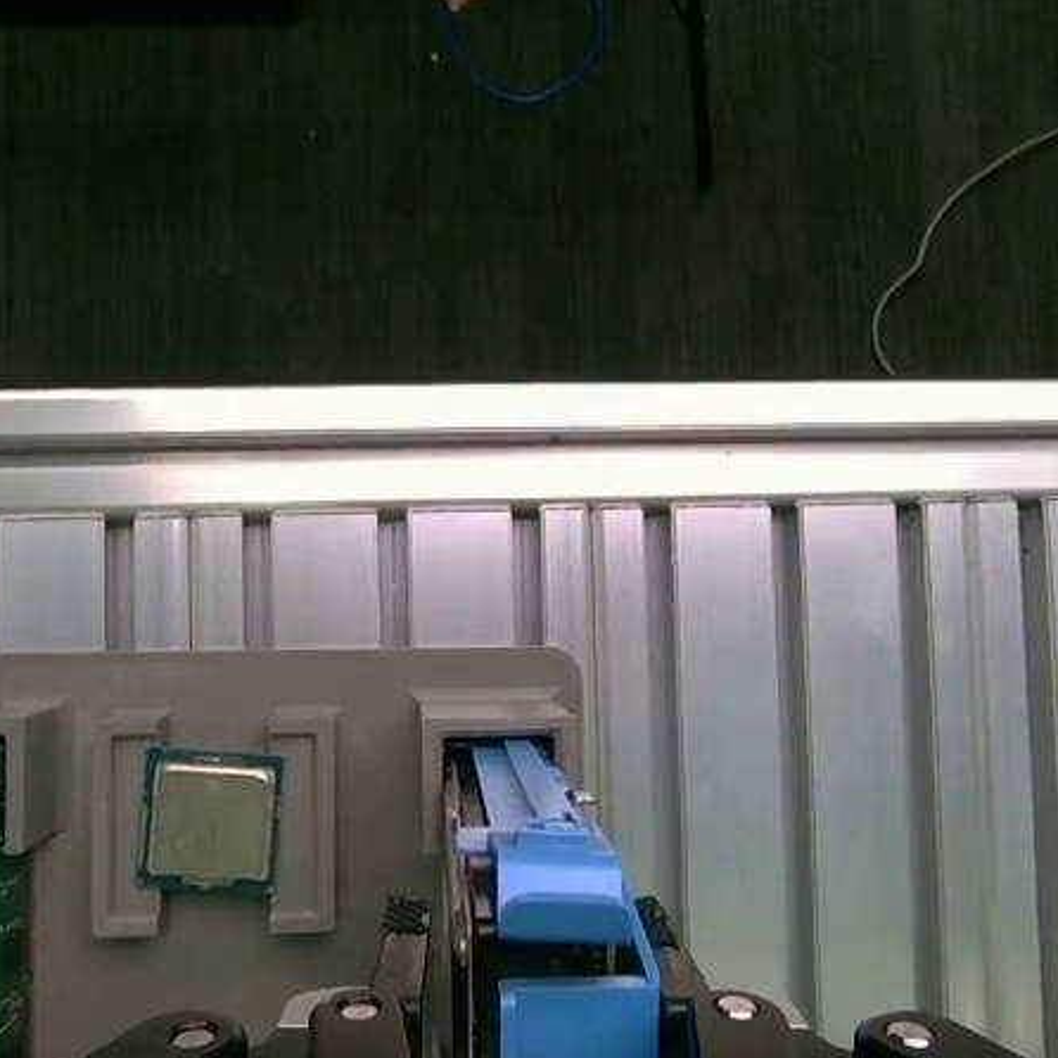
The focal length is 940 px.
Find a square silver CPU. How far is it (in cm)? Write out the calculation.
Position in the image: (212, 817)
Opposite edges: (205, 891), (216, 752)
Span in the image = √((216 - 205)² + (891 - 752)²) = 139 px
Real span ≈ 3.6 cm
Distance = focal length · real span / span in the image = 940 · 3.6 / 139 = 24.3 cm
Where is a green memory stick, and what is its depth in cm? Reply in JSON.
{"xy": [3, 954], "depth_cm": 23.7}
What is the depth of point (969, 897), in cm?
28.0
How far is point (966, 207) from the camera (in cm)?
117.8
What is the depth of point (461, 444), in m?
0.279
